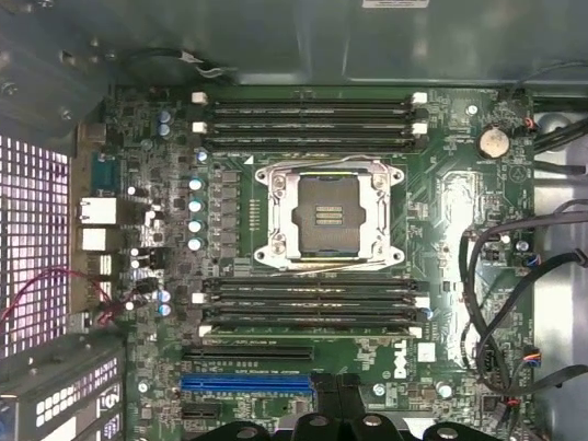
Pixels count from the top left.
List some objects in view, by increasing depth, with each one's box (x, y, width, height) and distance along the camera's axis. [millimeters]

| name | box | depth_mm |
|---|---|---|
| black cable | [120, 47, 109, 32] | 284 |
| black cable | [458, 233, 52, 154] | 295 |
| blue PCIe slot | [181, 373, 131, 21] | 295 |
| black RAM slot | [183, 345, 131, 16] | 296 |
| black RAM slot | [211, 290, 202, 15] | 302 |
| black RAM slot | [203, 307, 222, 20] | 302 |
| metal CPU socket | [254, 160, 150, 111] | 302 |
| black RAM slot | [181, 402, 40, 18] | 303 |
| black RAM slot | [209, 121, 203, 19] | 304 |
| black RAM slot | [210, 117, 201, 15] | 304 |

